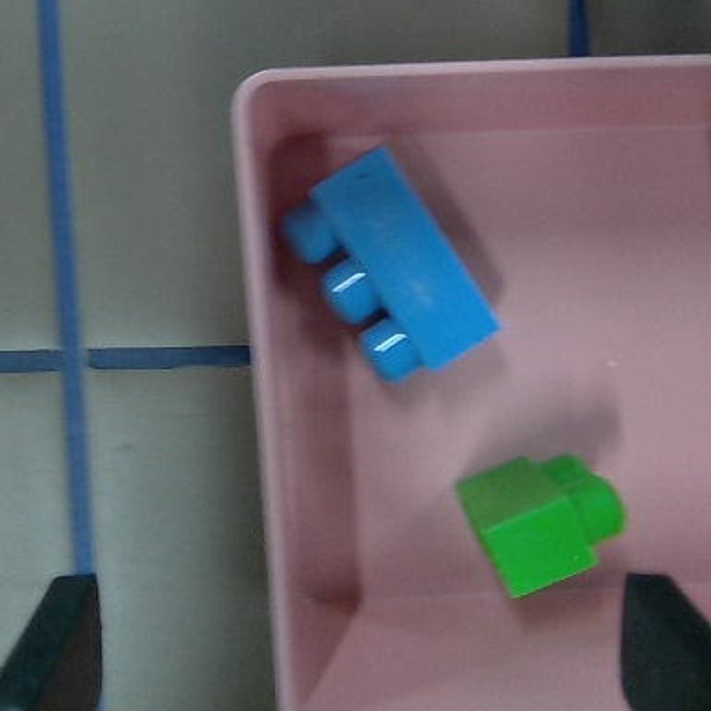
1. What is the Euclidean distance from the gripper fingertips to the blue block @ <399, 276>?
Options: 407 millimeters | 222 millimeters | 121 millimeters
222 millimeters
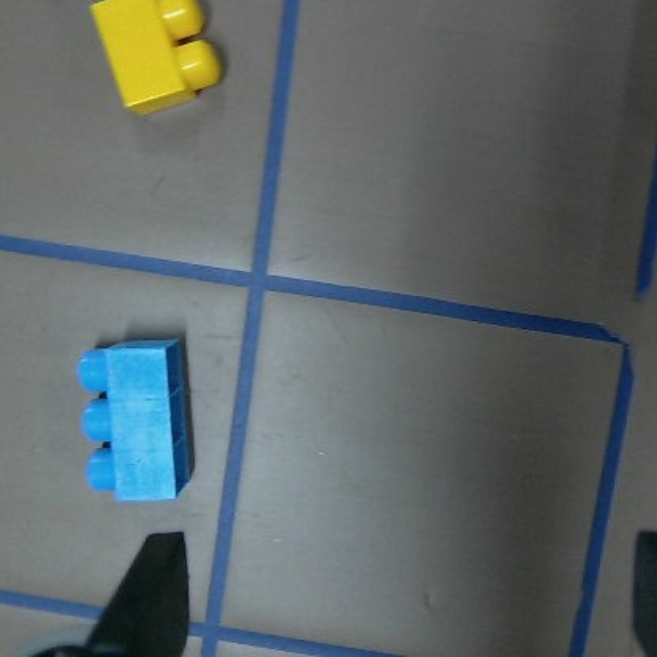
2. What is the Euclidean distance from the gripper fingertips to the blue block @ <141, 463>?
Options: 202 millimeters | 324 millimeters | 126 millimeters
324 millimeters
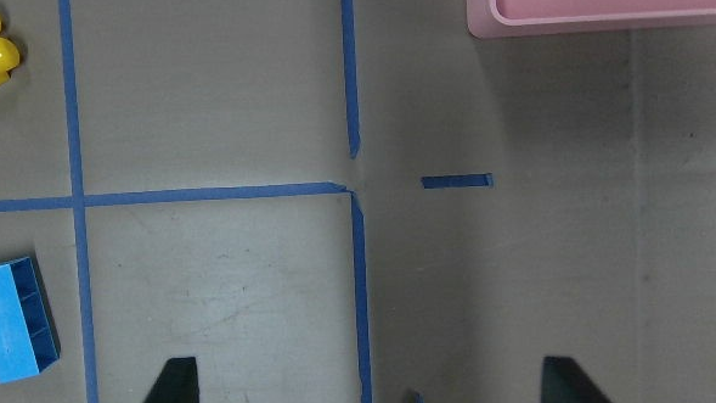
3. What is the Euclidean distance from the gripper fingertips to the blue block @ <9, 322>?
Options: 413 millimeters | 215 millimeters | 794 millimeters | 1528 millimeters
413 millimeters
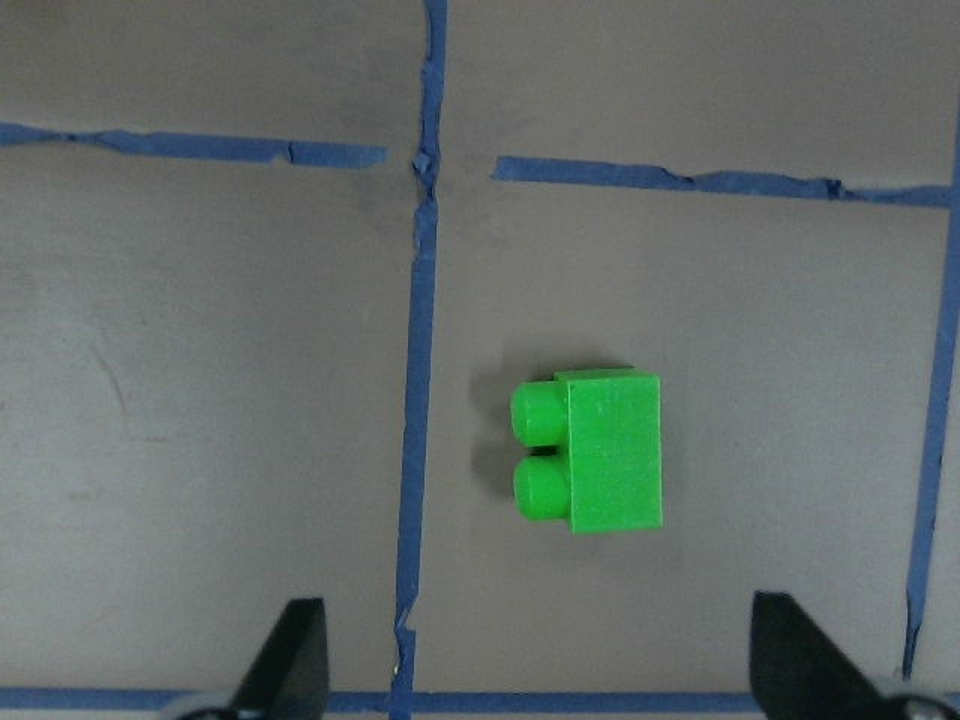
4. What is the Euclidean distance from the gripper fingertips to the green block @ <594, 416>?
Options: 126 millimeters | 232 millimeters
126 millimeters
